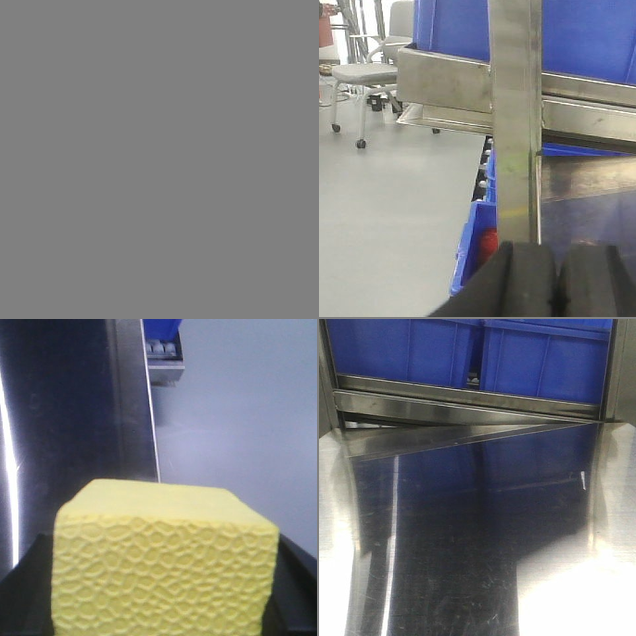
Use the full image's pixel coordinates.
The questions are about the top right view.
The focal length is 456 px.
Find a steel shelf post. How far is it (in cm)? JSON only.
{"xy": [516, 105], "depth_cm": 59.8}
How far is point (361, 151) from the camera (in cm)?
287.5
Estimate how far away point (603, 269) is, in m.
0.10
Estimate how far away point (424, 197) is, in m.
2.23
